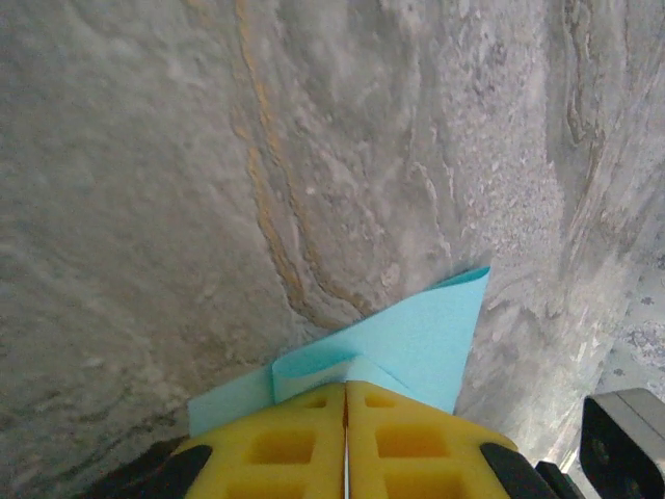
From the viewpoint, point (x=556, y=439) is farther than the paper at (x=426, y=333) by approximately 29.7 centimeters.
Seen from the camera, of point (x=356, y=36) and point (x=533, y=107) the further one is point (x=533, y=107).
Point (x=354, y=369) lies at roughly 9.3 centimeters from the camera.
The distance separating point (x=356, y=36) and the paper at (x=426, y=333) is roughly 7.9 centimeters.
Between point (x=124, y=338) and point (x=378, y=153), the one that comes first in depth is point (x=124, y=338).
